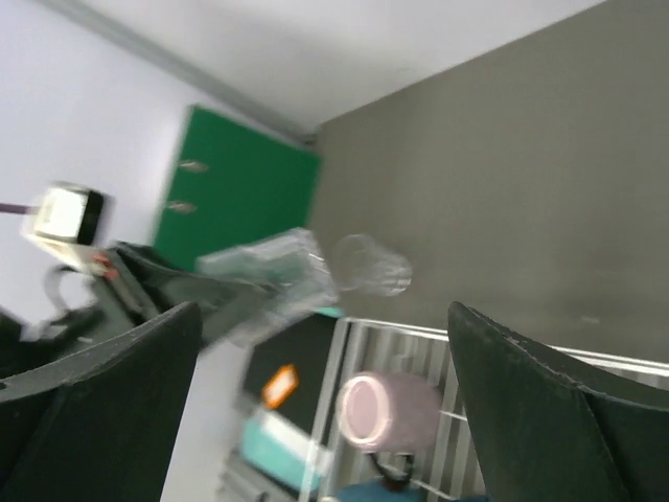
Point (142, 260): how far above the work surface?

39.1 cm.

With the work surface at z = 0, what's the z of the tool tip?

37.8 cm.

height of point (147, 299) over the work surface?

38.3 cm.

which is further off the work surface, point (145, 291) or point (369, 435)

Point (145, 291).

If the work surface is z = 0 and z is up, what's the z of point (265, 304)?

30.8 cm.

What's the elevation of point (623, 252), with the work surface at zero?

0.0 cm.

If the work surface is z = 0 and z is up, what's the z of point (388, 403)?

12.6 cm.

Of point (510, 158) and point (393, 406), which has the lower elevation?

Point (510, 158).

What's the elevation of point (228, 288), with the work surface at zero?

33.4 cm.

